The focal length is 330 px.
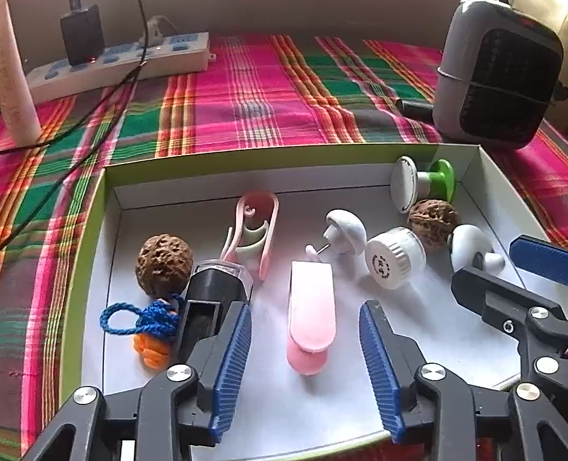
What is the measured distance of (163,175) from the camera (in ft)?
0.560

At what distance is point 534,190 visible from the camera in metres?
0.223

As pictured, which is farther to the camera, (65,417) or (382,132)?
(382,132)

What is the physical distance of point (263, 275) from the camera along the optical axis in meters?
0.151

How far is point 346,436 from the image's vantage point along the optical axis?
11.3 centimetres

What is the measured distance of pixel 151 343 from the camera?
123 millimetres

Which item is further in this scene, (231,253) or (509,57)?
(509,57)

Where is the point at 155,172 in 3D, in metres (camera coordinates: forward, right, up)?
(0.167, -0.071, 0.032)

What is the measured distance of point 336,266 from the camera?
0.166 m

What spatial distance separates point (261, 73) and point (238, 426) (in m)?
0.316

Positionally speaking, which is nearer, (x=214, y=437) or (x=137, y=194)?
(x=214, y=437)

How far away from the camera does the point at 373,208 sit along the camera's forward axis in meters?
0.193

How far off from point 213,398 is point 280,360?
6.5 centimetres

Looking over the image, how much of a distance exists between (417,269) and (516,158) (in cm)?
21.6

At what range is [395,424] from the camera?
6.5 centimetres

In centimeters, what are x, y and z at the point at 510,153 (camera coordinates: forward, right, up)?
(25.6, 21.9, 7.6)

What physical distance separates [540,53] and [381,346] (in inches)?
10.38
